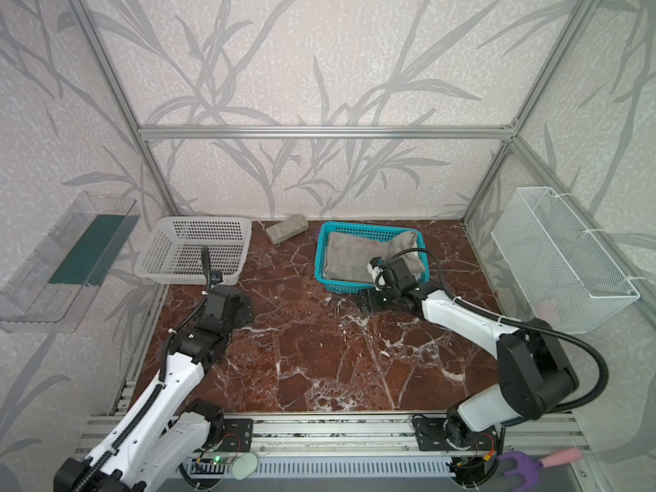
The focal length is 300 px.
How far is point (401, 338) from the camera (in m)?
0.927
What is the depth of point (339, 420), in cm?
79.2
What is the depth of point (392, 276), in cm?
73.1
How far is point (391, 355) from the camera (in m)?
0.894
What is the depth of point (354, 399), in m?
0.814
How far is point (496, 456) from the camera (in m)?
0.720
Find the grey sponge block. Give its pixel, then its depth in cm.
(296, 224), 119.5 cm
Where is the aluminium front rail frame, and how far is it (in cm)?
(375, 451), 74.5 cm
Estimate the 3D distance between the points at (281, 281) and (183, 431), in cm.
54.8
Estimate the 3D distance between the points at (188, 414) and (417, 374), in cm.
60.4
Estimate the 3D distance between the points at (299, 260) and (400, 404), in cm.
56.3
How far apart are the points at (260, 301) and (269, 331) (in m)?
0.110
